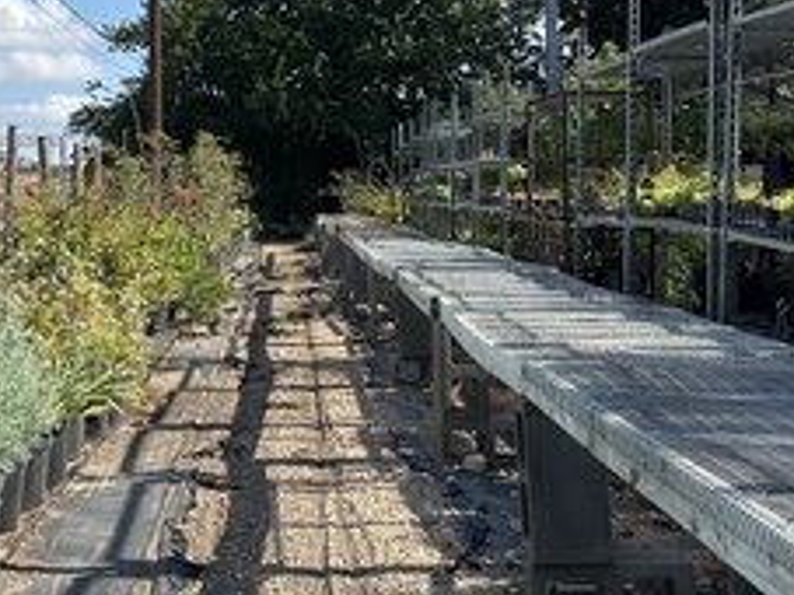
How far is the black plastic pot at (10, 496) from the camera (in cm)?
630.1
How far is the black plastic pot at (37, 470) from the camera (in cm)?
678.9
